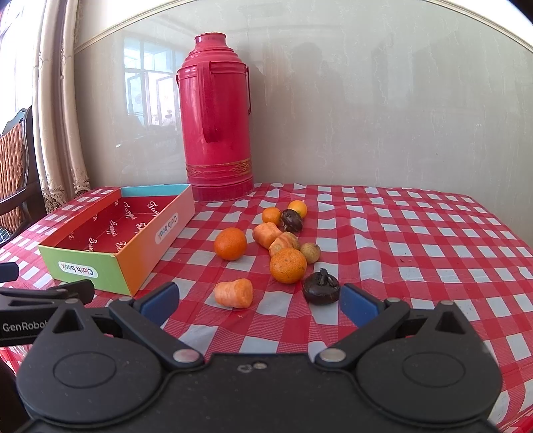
the way the box at (112, 244) has to move sideways to be horizontally centred in the shot: right.
the location of the small round fruit at (230, 242) relative to the box at (112, 244), in camera left/right, up/down, forward/back: 21 centimetres right, 1 centimetre up and 6 centimetres back
The cloth at (420, 247) is placed, relative to the small round fruit at (230, 242), to the right in this shot.
